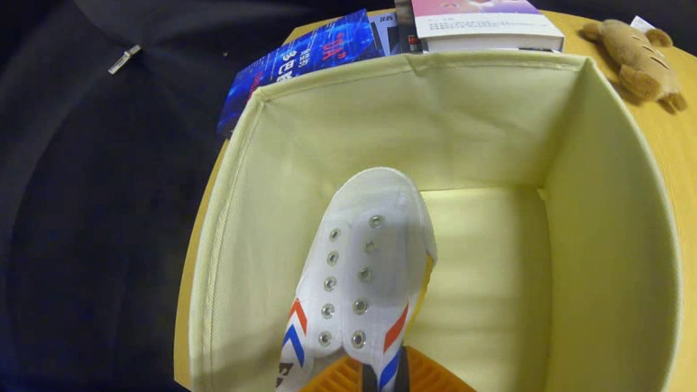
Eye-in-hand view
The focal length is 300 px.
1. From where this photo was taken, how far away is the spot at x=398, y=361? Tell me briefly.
Somewhere near 4.2 inches.
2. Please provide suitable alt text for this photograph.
A gripper holds a white shoe over an open pale yellow fabric bin on a wooden surface.
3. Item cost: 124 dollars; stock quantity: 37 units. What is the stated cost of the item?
The stated cost of the item is 124 dollars.
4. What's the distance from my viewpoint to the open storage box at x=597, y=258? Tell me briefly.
I'd estimate 4.6 inches.
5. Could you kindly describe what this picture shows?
The picture shows a white laceless shoe held by an orange gripper at an open pale yellow container, with books and a brown plush toy nearby on a wooden surface.
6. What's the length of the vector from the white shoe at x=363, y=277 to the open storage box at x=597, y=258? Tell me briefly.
Around 5.1 inches.
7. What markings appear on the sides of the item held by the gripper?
Red and blue chevron-like stripes
